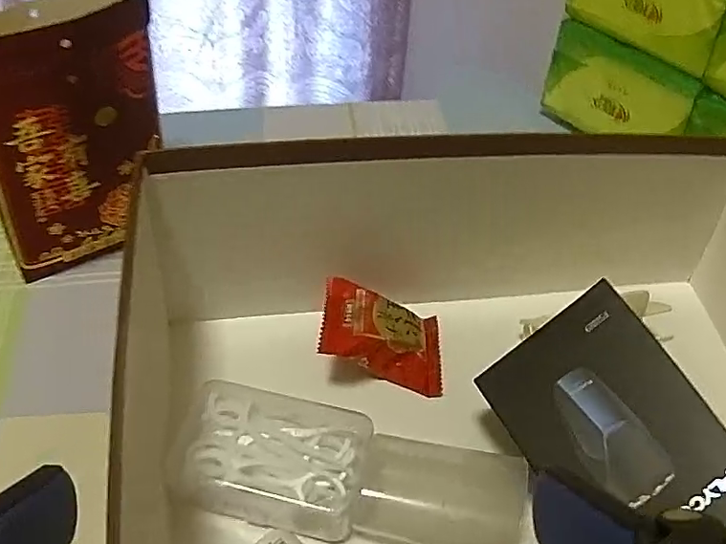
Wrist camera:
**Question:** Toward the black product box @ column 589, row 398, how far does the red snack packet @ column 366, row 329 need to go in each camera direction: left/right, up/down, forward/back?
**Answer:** Right 9.3 centimetres; down 2.8 centimetres; back 6.3 centimetres

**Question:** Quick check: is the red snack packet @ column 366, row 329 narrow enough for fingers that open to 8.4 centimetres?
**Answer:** Yes

